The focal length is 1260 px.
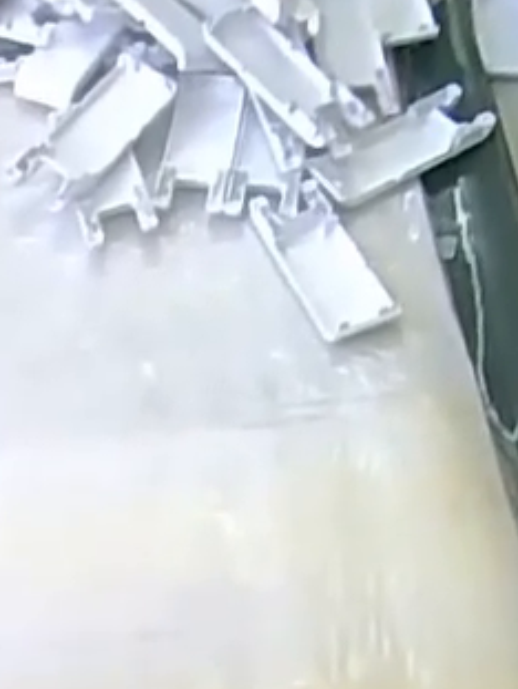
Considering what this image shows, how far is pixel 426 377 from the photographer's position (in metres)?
0.609

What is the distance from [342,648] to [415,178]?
0.295 metres

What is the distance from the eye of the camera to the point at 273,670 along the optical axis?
1.679 feet

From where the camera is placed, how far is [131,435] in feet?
1.945

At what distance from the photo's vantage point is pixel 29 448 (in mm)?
591

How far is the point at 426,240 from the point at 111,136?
182mm

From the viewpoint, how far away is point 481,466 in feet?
1.837

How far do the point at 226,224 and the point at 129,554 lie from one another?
210 millimetres

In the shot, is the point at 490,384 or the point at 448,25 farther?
the point at 448,25

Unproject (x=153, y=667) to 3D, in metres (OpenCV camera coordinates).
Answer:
(-0.044, 0.135, 0.517)

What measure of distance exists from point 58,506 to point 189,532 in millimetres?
62

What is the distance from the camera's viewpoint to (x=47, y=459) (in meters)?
0.586

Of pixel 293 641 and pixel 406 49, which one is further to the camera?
pixel 406 49

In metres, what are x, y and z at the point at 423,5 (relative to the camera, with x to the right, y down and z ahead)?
(0.102, -0.210, 0.801)

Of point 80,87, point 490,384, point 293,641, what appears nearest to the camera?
point 293,641

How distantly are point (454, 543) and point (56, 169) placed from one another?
30.2 centimetres

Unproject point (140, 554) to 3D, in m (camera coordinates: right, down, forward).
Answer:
(-0.052, 0.093, 0.550)

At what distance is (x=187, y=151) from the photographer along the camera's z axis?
2.323ft

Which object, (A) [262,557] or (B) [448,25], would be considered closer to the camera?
(A) [262,557]

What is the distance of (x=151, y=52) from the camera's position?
0.748 metres

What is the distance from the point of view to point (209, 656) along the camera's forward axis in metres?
0.518

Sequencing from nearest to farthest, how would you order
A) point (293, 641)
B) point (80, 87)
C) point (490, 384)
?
point (293, 641)
point (490, 384)
point (80, 87)

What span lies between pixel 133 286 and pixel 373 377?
0.137 m
